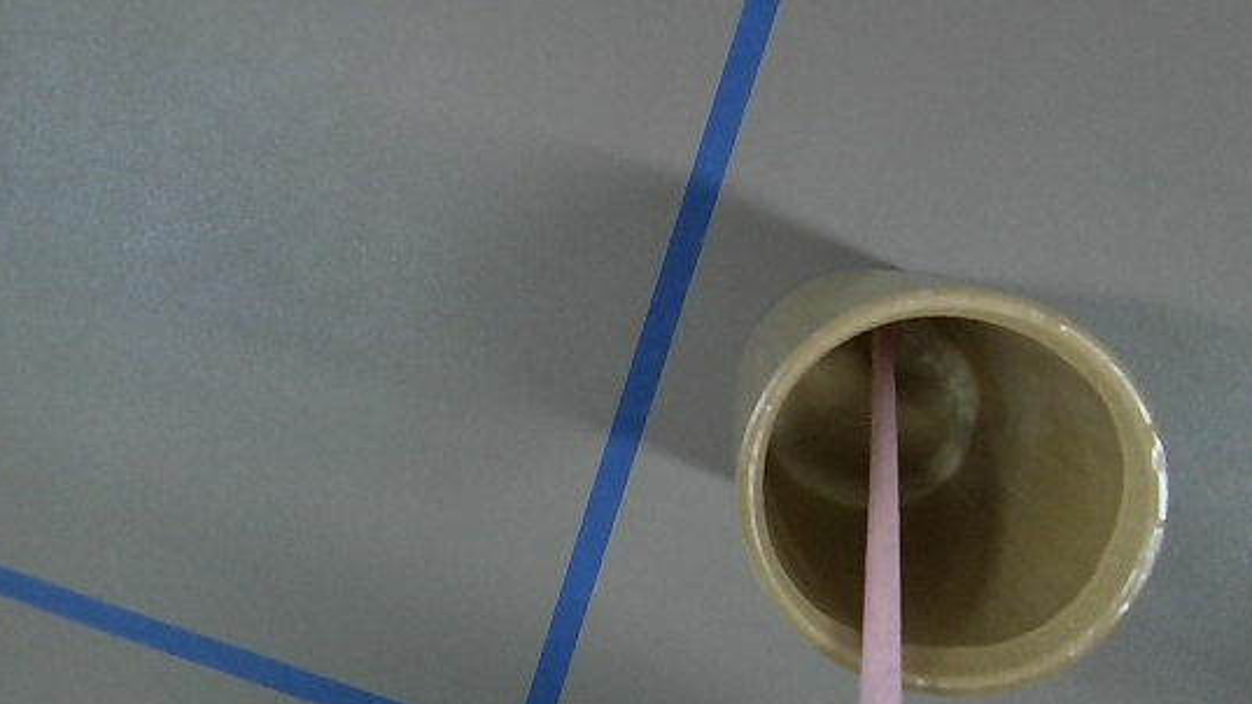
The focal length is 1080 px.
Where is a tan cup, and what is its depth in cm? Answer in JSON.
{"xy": [1034, 460], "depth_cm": 27.0}
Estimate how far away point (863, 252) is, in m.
0.331
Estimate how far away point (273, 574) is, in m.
0.356
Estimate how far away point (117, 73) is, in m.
0.344
